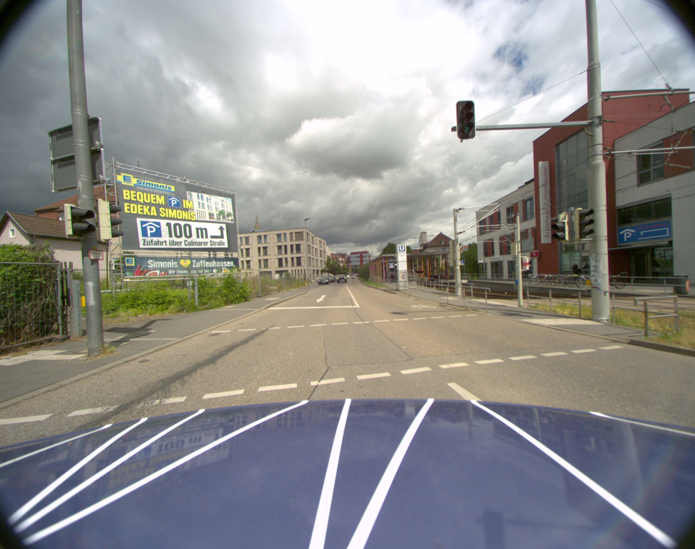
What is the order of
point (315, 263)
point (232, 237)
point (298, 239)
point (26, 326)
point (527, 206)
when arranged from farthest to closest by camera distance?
point (315, 263), point (298, 239), point (527, 206), point (232, 237), point (26, 326)

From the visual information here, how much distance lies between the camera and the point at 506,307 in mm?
11530

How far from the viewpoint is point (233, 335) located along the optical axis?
285 inches

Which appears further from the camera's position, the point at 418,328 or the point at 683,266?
the point at 683,266

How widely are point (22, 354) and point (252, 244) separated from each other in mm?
66308

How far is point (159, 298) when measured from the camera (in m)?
11.7

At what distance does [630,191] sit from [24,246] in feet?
151

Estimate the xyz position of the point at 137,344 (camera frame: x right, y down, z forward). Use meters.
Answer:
(-5.52, 1.74, 6.38)

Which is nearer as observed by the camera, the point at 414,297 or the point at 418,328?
the point at 418,328

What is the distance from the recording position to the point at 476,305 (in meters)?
12.7

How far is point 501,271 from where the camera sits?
38149 millimetres

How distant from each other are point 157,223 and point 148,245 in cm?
135

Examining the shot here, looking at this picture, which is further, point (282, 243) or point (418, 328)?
point (282, 243)

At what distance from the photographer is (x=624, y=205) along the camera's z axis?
20310mm

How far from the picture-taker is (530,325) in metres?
7.48

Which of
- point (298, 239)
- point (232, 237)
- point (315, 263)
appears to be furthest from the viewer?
point (315, 263)

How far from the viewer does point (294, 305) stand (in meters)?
14.1

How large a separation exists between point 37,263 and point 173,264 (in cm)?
850

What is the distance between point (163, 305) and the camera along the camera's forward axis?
36.5ft

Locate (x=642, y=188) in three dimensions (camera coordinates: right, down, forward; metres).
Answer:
(22.90, -6.89, 19.02)

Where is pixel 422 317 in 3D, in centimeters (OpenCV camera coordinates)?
(287, 158, 952)

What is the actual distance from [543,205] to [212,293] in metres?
32.3

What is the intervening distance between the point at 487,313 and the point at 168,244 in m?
16.3
